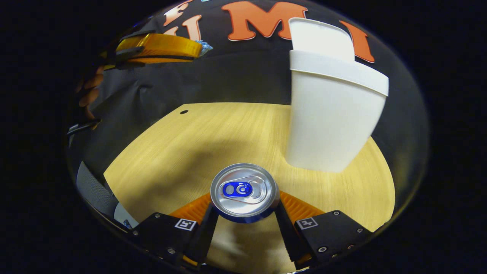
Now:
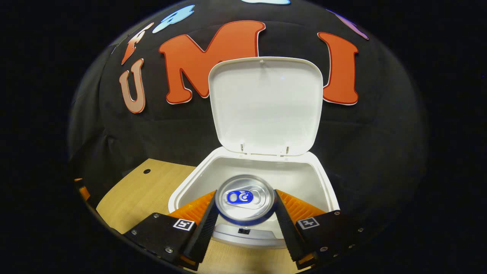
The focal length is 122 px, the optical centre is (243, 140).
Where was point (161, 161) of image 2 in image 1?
[199, 103]
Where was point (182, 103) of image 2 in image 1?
[244, 40]
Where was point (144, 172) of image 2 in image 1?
[180, 113]
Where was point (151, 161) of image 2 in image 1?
[187, 105]
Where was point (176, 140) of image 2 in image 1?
[227, 74]
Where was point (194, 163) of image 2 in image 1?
[240, 98]
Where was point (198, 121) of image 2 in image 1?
[257, 54]
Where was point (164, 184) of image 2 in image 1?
[209, 117]
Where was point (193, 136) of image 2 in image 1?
[248, 68]
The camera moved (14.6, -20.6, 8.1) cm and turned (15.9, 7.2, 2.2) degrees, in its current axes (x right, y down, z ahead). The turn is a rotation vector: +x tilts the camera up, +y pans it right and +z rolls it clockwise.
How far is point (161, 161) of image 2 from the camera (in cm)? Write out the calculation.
Same point in image 1: (199, 103)
Lens distortion: too large to triangulate
Depth ≈ 64.3 cm
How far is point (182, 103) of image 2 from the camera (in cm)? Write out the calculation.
Same point in image 1: (244, 40)
Lens distortion: too large to triangulate
Depth ≈ 35.9 cm
